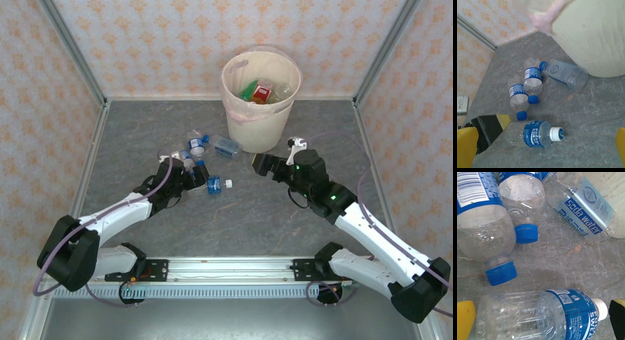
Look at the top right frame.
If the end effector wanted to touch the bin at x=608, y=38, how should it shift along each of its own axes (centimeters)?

right by 10.1 centimetres, up by 4.0 centimetres, forward by 16.3 centimetres

